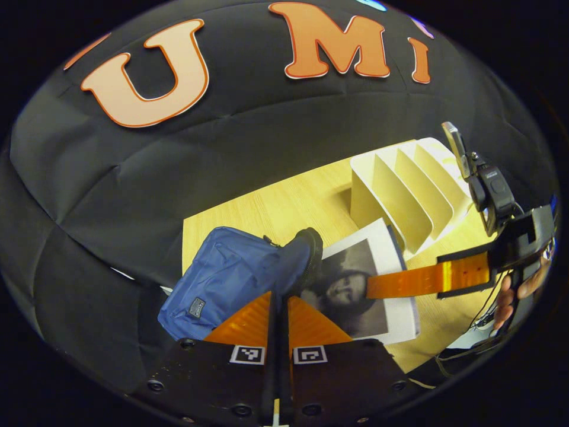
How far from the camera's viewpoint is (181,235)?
2.187 ft

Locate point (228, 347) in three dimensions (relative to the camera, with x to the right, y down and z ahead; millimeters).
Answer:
(-24, 68, 62)

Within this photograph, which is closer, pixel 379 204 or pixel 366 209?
pixel 379 204

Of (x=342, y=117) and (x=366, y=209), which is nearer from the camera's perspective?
(x=366, y=209)

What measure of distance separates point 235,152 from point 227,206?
0.796 ft

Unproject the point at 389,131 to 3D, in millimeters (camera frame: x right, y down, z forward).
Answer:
(444, -389, 637)

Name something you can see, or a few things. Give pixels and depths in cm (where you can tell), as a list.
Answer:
- white bookshelf [411,190]
- wooden table [285,207]: 60.5 cm

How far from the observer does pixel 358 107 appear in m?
0.494

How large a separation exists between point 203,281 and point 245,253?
11.7 centimetres

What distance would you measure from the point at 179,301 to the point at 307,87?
66.4cm

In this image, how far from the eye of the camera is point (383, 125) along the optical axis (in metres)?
0.598

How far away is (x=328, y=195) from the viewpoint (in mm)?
605

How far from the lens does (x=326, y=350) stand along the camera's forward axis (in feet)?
0.203

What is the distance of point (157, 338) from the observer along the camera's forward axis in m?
0.390

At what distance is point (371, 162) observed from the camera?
427 mm

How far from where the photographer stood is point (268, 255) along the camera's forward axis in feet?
1.265

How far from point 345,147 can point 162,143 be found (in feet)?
1.999

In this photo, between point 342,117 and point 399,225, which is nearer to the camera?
point 399,225
